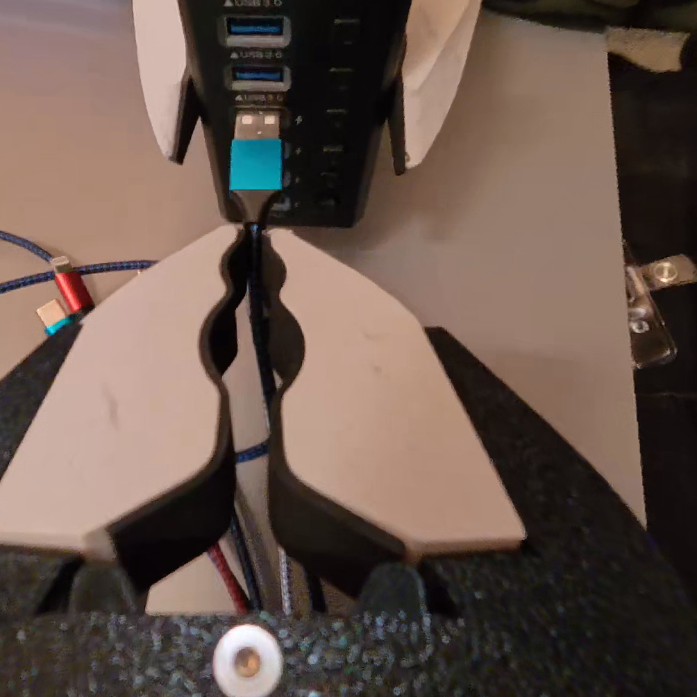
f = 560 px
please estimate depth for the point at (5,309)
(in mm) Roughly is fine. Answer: About 208mm from the camera.
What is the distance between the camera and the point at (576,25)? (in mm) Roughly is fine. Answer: 268mm.
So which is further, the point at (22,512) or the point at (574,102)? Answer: The point at (574,102).
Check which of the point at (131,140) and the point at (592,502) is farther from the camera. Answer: Looks like the point at (131,140).
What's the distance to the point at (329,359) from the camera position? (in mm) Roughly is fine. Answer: Looks like 89mm.
